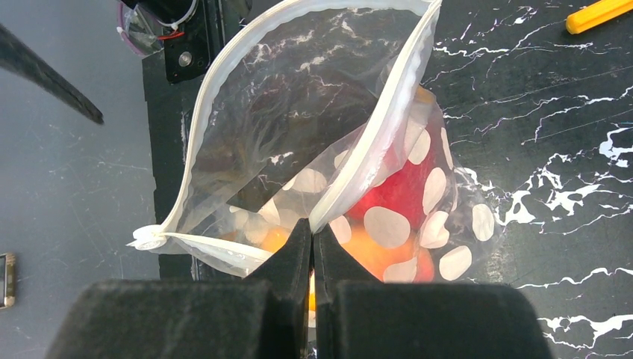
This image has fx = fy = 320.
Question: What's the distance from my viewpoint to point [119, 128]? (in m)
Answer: 0.445 m.

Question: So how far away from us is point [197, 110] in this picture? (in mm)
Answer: 193 mm.

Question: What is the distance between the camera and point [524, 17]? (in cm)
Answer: 28.9 cm.

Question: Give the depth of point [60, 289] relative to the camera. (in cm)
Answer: 44.6 cm.

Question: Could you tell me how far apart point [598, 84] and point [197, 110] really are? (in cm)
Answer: 31.4 cm.

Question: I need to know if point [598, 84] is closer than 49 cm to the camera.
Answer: Yes.

